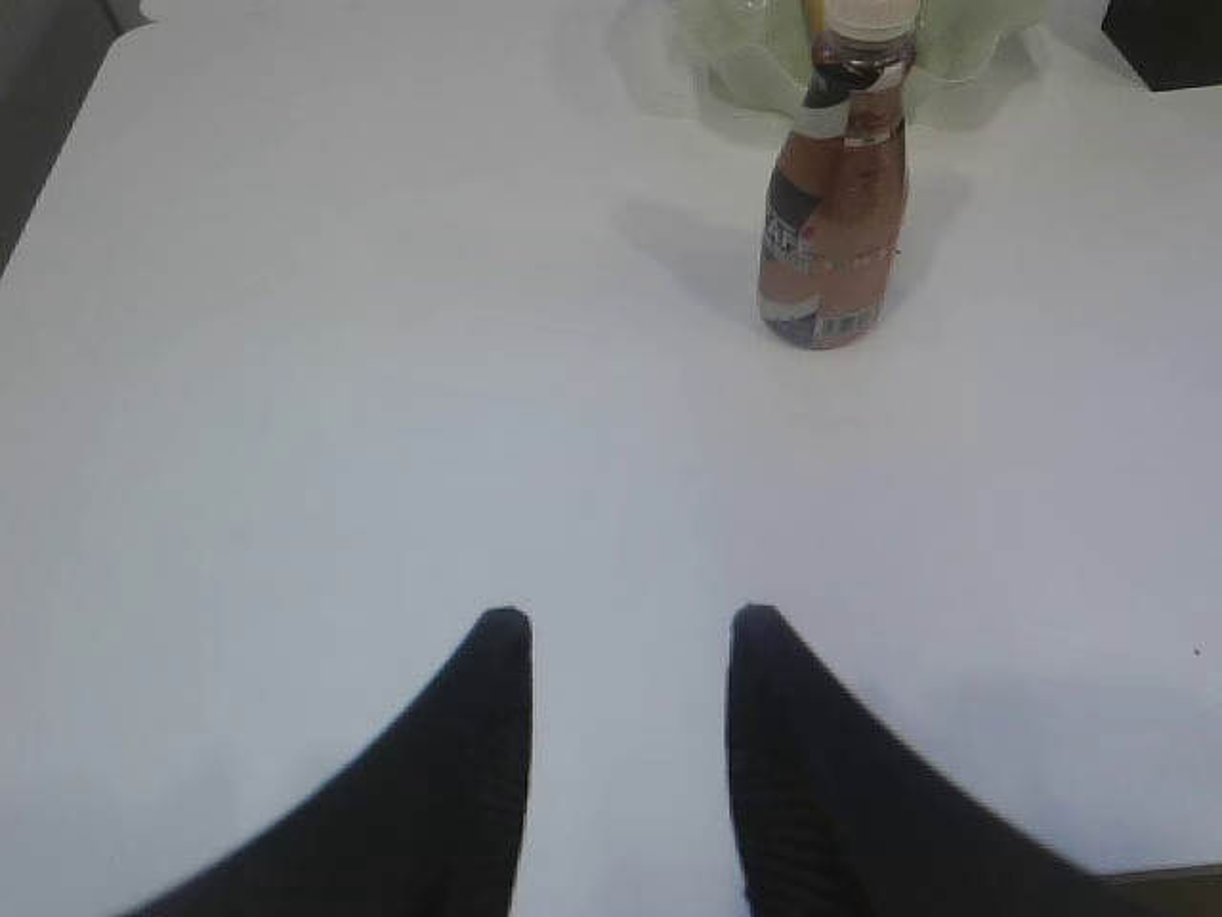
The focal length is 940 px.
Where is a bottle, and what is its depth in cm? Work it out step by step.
Pixel: (837, 191)
Edges: (777, 165), (906, 179)
Size in pixels = √((906 - 777)² + (179 - 165)²) = 130 px
Real size ≈ 5.1 cm
Distance from the camera = focal length × real size / size in pixels = 940 × 5.1 / 130 = 36.9 cm
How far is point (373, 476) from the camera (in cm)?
41.1
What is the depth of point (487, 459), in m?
0.41
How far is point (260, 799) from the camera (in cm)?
33.0
